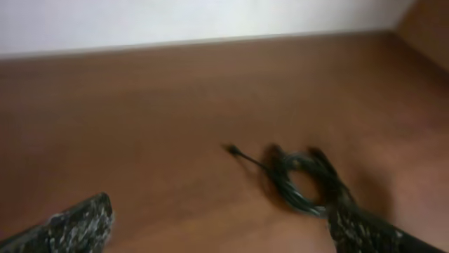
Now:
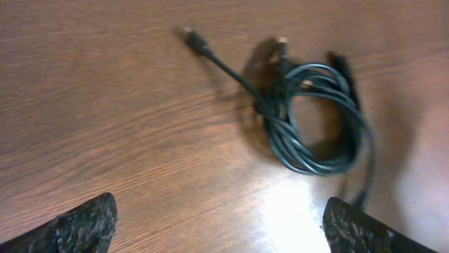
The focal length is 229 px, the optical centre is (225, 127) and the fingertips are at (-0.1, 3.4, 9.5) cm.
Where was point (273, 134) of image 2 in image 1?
[283, 192]
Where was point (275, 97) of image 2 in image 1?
[279, 173]
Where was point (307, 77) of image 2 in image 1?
[296, 160]
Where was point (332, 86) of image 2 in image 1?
[313, 164]
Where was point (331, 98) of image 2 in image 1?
[314, 171]
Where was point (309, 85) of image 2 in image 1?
[299, 165]
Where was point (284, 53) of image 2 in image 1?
[280, 150]
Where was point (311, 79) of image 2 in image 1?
[299, 161]
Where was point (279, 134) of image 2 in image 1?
[286, 191]
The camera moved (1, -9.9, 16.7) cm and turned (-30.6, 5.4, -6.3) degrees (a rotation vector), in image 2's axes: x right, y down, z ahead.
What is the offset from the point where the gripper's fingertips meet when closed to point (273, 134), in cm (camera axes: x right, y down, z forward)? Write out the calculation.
In image 1: (283, 192)
Lens distortion: small
Without the rotation = (283, 192) rotated by (30.6, -5.4, 6.3) degrees = (259, 72)
Shift in y = 72 − 134 = -62 px
Pixels from centre = 72 − 127 = -55 px
Depth = (focal length × move down − pixels from centre × move ahead) / shift = (229 × (-9.9) − (-55) × 16.7) / (-62) = (-2267.1 − (-918.5)) / (-62) = -1348.6 / (-62) = 21.8 cm
Right of the camera = (x − centre x) × depth / focal length = (273 − 225) × 21.8 / 229 = 4.6 cm
Down from the camera = (y − centre y) × depth / focal length = (134 − 127) × 21.8 / 229 = 0.7 cm
From the fingertips = (right, down, depth) − fingertips = (4.6, 0.7, 21.8) − (-0.1, 3.4, 9.5) = (4.7, -2.7, 12.3) cm
Is that point where the fingertips would close? no
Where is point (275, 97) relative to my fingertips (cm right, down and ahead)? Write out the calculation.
In image 1: (279, 173)
Lens distortion: small
Without the rotation = (279, 173) rotated by (30.6, -5.4, 6.3) degrees = (259, 52)
Shift in y = 52 − 97 = -45 px
Pixels from centre = 52 − 127 = -75 px
Depth = (focal length × move down − pixels from centre × move ahead) / shift = (229 × (-9.9) − (-75) × 16.7) / (-45) = (-2267.1 − (-1252.5)) / (-45) = -1014.6 / (-45) = 22.5 cm
Right of the camera = (x − centre x) × depth / focal length = (275 − 225) × 22.5 / 229 = 4.9 cm
Down from the camera = (y − centre y) × depth / focal length = (97 − 127) × 22.5 / 229 = -2.9 cm
From the fingertips = (right, down, depth) − fingertips = (4.9, -2.9, 22.5) − (-0.1, 3.4, 9.5) = (5.0, -6.3, 13.0) cm
Is that point where the fingertips would close? no
